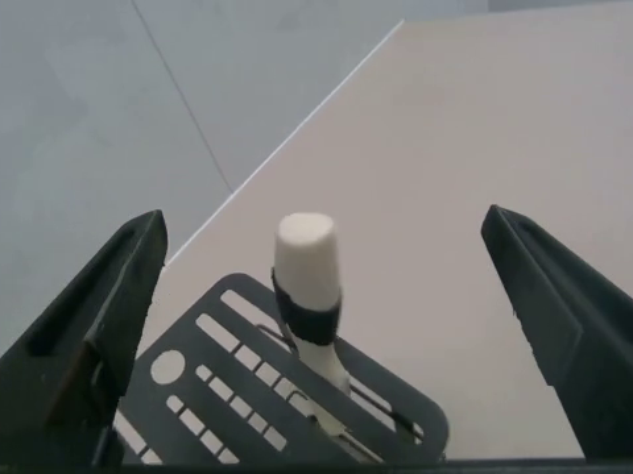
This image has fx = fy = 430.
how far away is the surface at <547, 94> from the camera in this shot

Along the camera's viewing axis, the surface at <547, 94> is 0.583m out.

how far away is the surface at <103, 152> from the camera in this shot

Along the camera's viewing axis, the surface at <103, 152> is 0.492m out.

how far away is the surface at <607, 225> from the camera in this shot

Along the camera's viewing axis, the surface at <607, 225> is 0.482m out.

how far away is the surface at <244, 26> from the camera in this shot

Along the camera's viewing axis, the surface at <244, 26> is 0.636m out.

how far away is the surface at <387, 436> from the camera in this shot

Along the camera's viewing axis, the surface at <387, 436> is 0.163m out.

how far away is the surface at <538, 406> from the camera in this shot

Along the camera's viewing axis, the surface at <538, 406> is 0.356m out.

